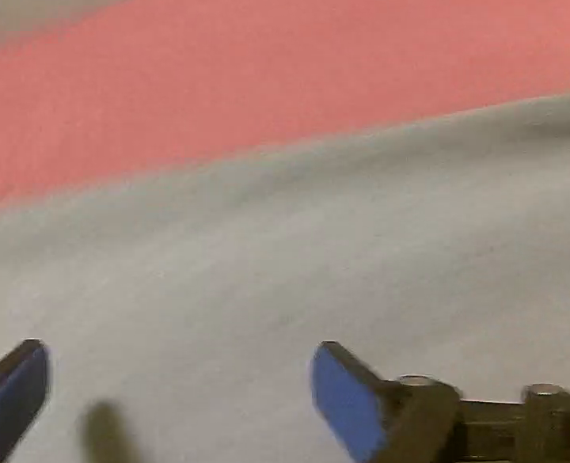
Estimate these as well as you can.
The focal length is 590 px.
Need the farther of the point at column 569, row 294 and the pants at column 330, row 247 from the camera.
The pants at column 330, row 247
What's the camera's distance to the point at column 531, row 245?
18.5cm
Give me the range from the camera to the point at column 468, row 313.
17.3cm
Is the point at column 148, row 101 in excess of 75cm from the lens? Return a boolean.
False
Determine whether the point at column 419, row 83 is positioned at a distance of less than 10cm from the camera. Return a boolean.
False
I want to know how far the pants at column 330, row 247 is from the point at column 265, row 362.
4.9cm
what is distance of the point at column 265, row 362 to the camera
17.7cm
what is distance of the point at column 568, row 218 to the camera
18.9cm
